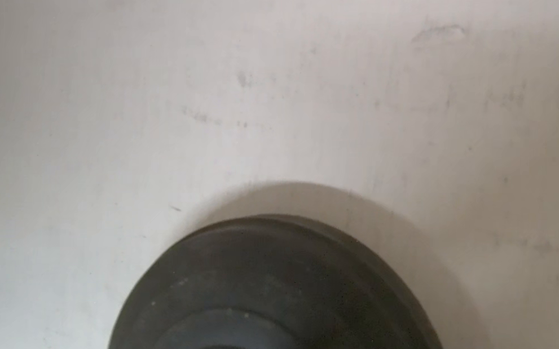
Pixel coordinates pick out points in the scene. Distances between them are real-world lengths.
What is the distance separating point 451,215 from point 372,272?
26 mm

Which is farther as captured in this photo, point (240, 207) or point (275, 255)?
point (240, 207)

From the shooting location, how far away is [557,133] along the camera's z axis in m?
0.082

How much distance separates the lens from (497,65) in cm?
9.0

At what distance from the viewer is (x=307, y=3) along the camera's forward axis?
4.62 inches

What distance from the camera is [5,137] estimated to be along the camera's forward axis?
18.0cm

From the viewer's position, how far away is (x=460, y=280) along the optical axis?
3.62 inches

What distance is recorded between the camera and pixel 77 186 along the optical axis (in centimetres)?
16.1

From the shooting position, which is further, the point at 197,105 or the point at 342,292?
the point at 197,105

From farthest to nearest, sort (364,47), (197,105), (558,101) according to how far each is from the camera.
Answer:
(197,105) → (364,47) → (558,101)

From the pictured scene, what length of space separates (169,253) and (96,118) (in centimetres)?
6.4

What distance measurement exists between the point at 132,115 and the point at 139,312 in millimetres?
63

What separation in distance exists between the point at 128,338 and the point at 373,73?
10.0 cm

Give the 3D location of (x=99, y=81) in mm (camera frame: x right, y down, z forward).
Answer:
(-60, -29, 157)

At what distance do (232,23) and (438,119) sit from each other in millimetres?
70

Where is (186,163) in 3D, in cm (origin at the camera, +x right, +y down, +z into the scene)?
(-2.8, -0.3, 13.6)

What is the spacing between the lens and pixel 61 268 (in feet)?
0.538

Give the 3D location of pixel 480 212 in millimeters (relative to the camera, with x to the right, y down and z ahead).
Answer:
(52, 9, 90)

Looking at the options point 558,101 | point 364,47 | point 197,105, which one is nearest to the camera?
point 558,101

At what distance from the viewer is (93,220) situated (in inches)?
6.14

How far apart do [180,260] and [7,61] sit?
0.117m

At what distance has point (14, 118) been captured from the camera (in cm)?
17.8
